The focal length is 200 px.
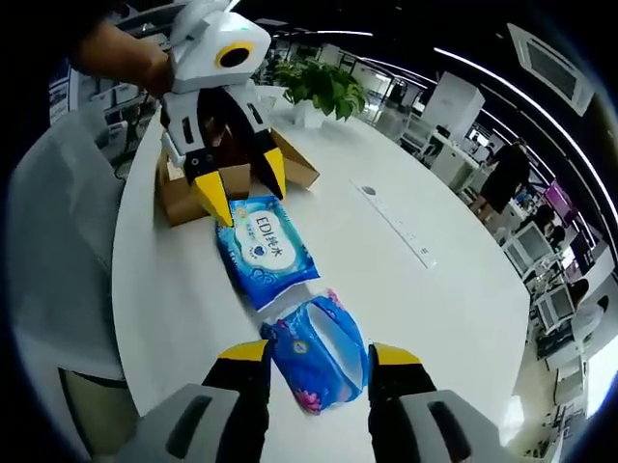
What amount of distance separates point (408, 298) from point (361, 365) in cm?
19.8

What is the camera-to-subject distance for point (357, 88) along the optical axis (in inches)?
22.51

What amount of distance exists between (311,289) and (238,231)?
13.8cm

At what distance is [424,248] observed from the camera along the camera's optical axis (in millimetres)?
445

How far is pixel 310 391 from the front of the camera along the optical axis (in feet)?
0.60

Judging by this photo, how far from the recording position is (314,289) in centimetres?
30.1

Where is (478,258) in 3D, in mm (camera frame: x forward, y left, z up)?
(516, -524, -35)

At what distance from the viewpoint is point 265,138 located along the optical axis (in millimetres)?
160

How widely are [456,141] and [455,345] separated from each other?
5487 millimetres

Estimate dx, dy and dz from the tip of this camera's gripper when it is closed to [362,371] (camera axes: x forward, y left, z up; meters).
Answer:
(0.055, -0.035, -0.074)

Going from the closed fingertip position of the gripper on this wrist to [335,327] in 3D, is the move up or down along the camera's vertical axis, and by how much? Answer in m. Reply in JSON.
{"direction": "down", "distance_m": 0.030}

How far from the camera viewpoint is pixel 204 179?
0.13 m

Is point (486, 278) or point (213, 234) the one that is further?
point (486, 278)

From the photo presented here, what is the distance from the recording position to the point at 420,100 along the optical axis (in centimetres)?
384.7

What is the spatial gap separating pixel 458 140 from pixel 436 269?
5382 mm

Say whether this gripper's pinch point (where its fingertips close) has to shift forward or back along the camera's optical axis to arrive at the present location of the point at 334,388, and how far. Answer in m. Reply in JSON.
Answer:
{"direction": "forward", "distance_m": 0.046}

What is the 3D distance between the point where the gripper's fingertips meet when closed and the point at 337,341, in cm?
8.3

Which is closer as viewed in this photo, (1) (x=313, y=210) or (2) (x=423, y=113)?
(1) (x=313, y=210)

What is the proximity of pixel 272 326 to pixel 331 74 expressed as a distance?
0.78m

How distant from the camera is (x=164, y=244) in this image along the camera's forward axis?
0.873ft

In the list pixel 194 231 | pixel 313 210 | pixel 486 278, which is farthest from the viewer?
pixel 486 278

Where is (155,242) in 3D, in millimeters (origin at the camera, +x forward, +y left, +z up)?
(262, 270, 10)

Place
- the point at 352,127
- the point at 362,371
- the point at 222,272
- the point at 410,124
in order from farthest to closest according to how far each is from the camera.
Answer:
the point at 410,124 → the point at 352,127 → the point at 222,272 → the point at 362,371

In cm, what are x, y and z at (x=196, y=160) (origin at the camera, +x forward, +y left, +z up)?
(12.0, 8.9, 6.4)

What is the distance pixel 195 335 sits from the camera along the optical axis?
0.21 meters

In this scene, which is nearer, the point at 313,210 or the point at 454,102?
the point at 313,210

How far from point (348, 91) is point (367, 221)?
20.94 inches
